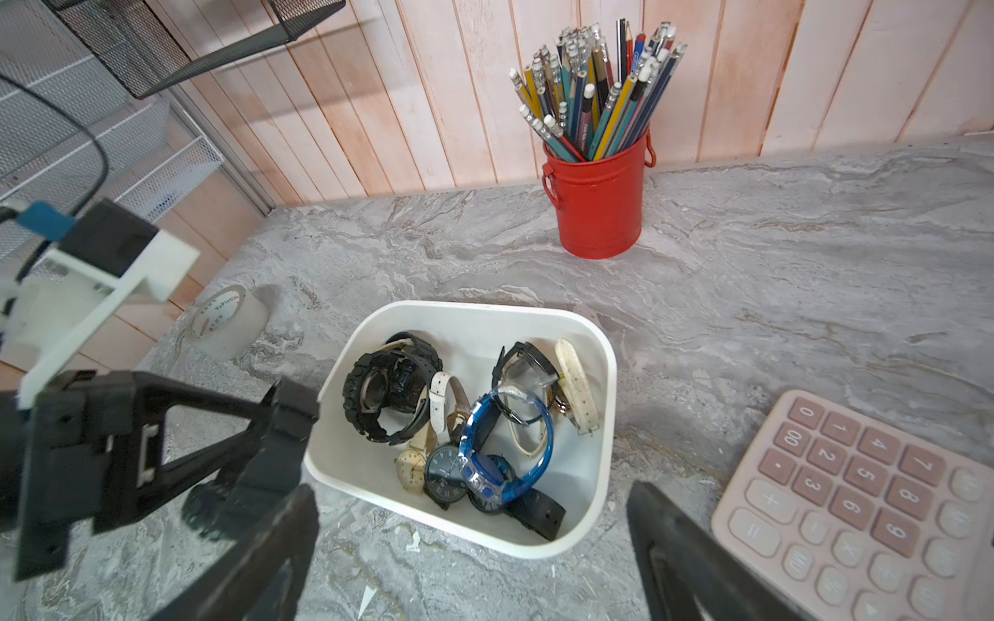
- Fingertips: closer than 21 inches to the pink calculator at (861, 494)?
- yes
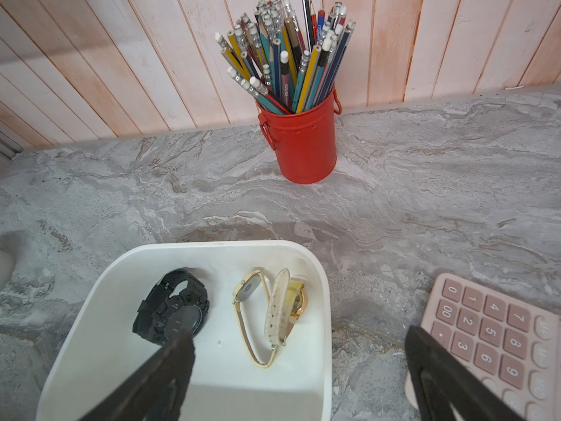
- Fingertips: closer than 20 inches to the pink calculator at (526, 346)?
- yes
